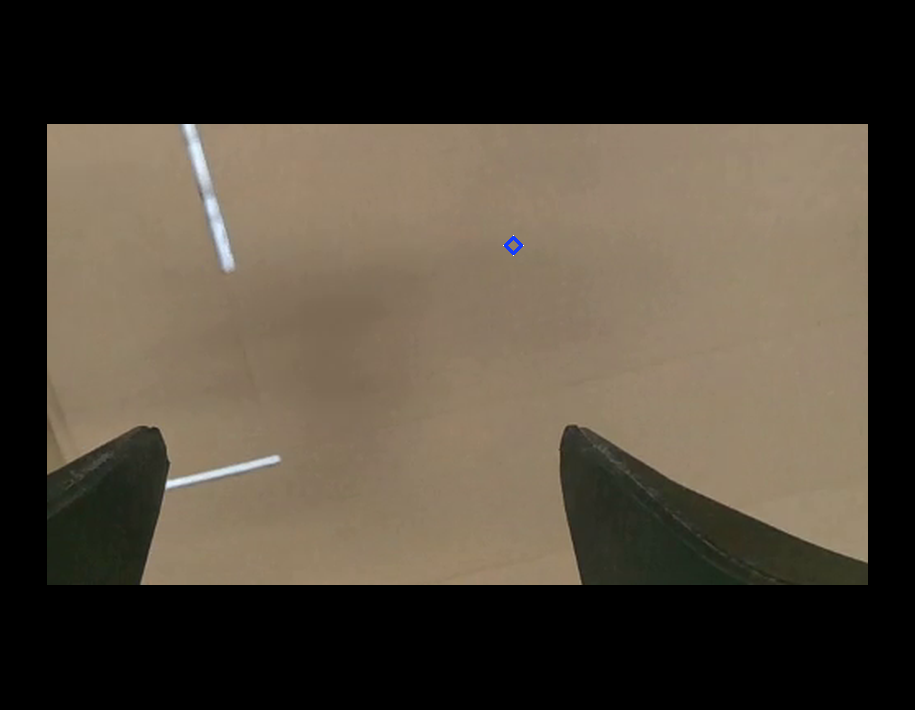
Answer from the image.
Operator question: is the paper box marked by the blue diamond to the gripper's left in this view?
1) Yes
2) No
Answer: 2)
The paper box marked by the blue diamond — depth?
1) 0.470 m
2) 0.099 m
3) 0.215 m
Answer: 3)
